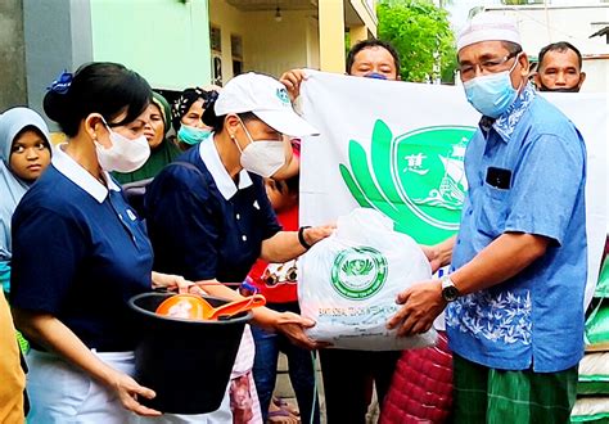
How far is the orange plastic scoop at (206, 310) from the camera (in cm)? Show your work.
Endpoints: (159, 304), (264, 305)
True size ≈ 28.2 cm
Size in the image = √((264 - 159)² + (305 - 304)²) = 105 px
Focal length ≈ 820 px
Depth = focal length × true size / size in the image = 820 × 28.2 / 105 = 220.2 cm
